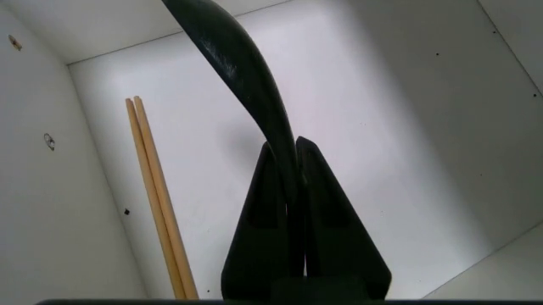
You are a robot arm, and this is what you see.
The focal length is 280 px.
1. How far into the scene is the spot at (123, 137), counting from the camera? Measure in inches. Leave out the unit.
8.5
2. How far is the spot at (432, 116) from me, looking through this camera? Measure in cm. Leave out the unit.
24.3
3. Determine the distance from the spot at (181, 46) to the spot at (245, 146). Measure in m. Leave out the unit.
0.103
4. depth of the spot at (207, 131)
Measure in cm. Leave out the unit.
22.1
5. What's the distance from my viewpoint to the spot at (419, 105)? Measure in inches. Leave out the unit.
9.6
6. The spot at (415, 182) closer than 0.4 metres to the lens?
yes
